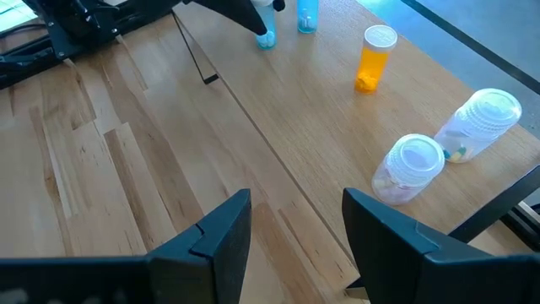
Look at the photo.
wrist-cam end effector alignment to the amber-orange medicine bottle located at (380, 34) - right by 7.4 cm, up by 6.8 cm
wrist-cam end effector alignment to the white-capped bottle located at (488, 114) - right by 13.9 cm, up by 1.4 cm
the white-capped bottle located at (488, 114) forward distance from tips along the approach axis - 9.3 cm
fingertip plane to the amber-orange medicine bottle located at (380, 34) - 14.7 cm
